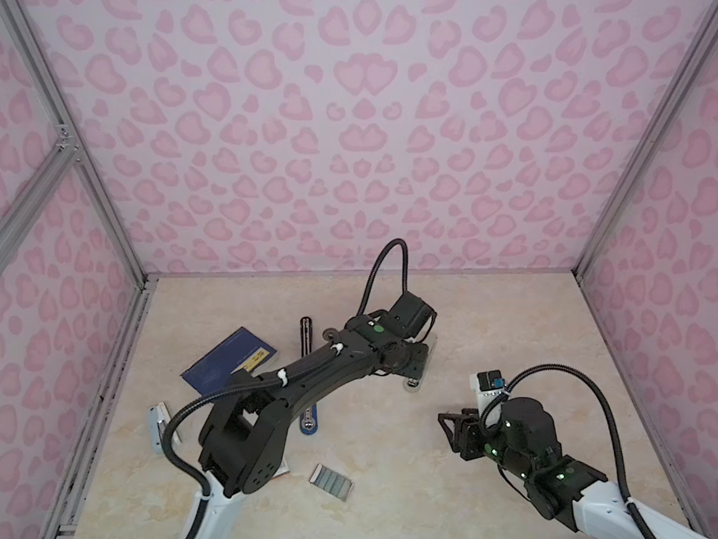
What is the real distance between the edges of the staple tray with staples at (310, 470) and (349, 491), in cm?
8.3
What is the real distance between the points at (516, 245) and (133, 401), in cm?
99.8
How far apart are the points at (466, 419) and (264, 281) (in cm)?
65.9
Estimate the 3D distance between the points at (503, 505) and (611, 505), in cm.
32.2
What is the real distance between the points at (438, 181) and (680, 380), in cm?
65.2
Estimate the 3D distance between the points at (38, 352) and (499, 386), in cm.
83.5
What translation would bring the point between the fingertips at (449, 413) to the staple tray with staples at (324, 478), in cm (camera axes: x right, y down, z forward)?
-23.2, 12.8, 2.4
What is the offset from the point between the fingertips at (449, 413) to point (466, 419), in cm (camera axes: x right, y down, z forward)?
0.7, -1.0, -8.9
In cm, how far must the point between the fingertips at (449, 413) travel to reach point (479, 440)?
11.1
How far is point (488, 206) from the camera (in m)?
1.111
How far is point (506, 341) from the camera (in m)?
1.099
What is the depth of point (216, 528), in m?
0.588
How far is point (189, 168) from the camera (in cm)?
101.9
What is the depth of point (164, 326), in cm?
112.7
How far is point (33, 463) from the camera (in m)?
0.852
